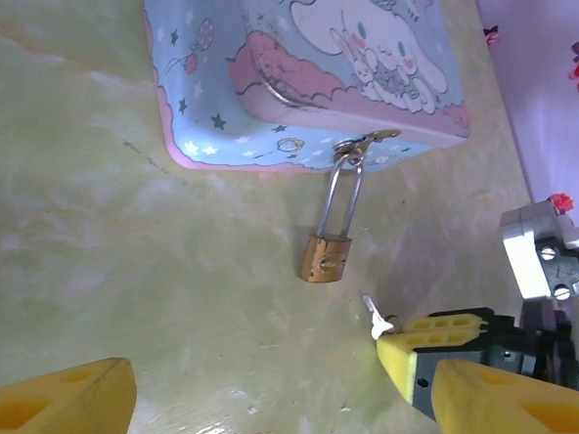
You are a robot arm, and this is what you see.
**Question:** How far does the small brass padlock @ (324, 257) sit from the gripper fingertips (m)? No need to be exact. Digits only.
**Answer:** 0.12

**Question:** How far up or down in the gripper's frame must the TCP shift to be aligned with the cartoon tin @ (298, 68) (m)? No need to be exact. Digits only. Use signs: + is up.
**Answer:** 0.06

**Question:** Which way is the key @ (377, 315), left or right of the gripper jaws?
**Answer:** right

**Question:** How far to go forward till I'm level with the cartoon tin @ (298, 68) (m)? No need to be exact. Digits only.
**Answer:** 0.08

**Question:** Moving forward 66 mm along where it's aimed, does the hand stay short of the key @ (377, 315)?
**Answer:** Yep

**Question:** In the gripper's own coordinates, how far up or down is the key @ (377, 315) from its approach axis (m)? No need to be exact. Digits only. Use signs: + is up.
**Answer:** -0.09

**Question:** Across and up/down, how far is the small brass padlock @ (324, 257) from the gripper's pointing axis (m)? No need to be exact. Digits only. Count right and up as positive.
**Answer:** [0.02, -0.04]

